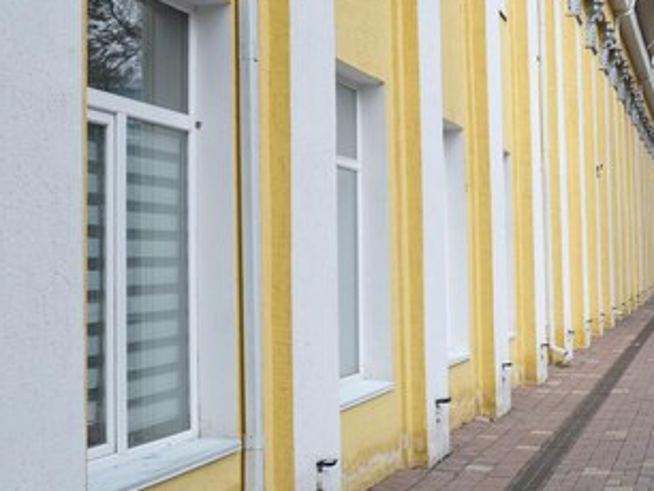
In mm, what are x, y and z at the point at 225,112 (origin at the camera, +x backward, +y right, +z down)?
(-5829, -489, -644)

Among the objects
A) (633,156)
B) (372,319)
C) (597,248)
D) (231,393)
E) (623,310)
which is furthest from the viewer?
(633,156)

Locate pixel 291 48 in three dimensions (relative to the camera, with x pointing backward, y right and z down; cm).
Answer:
(-613, -18, -100)

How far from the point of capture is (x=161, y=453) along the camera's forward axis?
211 inches

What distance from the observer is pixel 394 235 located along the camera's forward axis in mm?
8564

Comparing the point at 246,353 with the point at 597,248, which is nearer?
the point at 246,353

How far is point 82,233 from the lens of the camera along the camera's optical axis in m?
4.15

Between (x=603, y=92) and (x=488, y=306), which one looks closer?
(x=488, y=306)

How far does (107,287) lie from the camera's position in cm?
508

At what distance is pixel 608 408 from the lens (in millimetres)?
12343

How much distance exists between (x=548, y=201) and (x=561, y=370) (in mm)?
2291

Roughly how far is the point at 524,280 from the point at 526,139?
5.79ft

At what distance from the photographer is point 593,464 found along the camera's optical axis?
29.9ft

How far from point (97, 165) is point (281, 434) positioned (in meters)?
1.76

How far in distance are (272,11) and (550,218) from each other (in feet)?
37.4

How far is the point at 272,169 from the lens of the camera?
6.10 metres

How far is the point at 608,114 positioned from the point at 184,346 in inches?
897

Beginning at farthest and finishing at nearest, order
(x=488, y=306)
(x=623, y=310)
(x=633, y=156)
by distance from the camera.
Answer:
(x=633, y=156)
(x=623, y=310)
(x=488, y=306)

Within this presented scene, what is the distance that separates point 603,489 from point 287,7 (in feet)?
13.2

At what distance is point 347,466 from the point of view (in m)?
7.50

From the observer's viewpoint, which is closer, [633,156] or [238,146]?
[238,146]

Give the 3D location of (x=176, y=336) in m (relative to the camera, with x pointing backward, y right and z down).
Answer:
(-5.72, -0.71, 0.42)

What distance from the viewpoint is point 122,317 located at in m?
5.15
